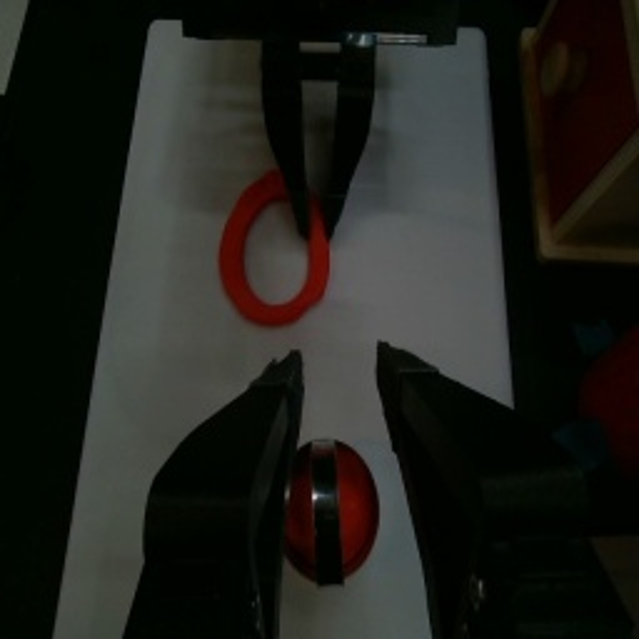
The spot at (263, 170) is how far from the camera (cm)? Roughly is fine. About 26 centimetres.
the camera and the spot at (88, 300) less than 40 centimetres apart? Yep
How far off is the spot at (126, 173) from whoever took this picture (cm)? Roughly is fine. I'd estimate 26 centimetres.
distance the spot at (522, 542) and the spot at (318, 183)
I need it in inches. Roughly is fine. Somewhere around 8 inches.
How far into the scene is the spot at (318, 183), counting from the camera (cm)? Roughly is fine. It's 26 centimetres away.
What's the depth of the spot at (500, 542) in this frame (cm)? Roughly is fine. That's 7 centimetres.
